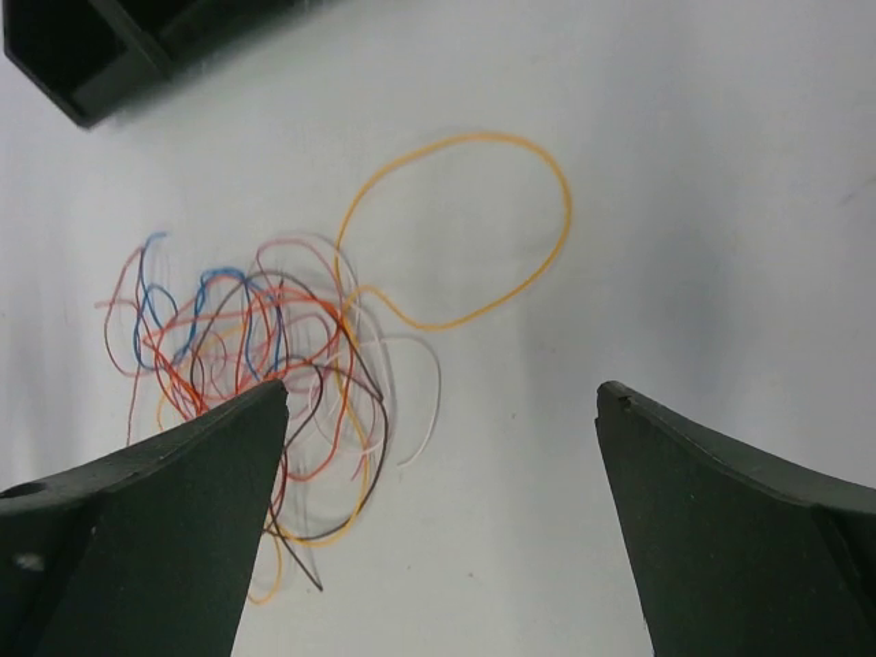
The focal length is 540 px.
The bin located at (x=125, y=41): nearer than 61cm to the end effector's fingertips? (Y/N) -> Y
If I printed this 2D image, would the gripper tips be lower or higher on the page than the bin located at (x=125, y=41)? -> lower
